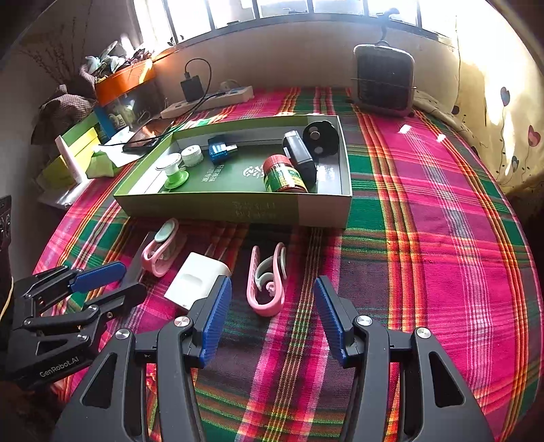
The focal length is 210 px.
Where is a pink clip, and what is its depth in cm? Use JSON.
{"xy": [257, 278], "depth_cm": 13.8}
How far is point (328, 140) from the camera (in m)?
0.209
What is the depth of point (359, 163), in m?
0.212
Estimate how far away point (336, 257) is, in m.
0.145
